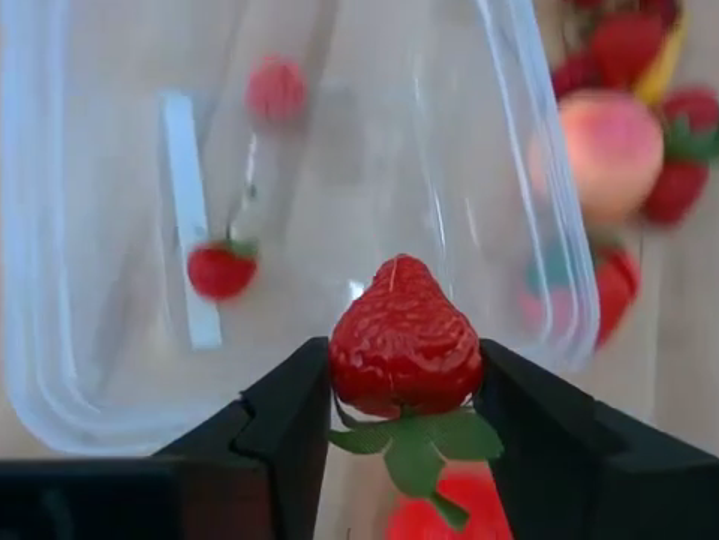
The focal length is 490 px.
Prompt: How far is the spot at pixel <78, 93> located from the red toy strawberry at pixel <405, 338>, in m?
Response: Around 0.200 m, point to point.

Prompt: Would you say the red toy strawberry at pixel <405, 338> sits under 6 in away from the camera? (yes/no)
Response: Yes

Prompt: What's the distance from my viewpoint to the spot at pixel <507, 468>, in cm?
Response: 8.3 cm or so.

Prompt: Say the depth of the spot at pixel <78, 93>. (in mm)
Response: The camera is 211 mm from the spot at pixel <78, 93>.

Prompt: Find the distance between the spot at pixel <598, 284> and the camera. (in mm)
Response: 185 mm, roughly.

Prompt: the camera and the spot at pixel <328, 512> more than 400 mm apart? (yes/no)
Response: No

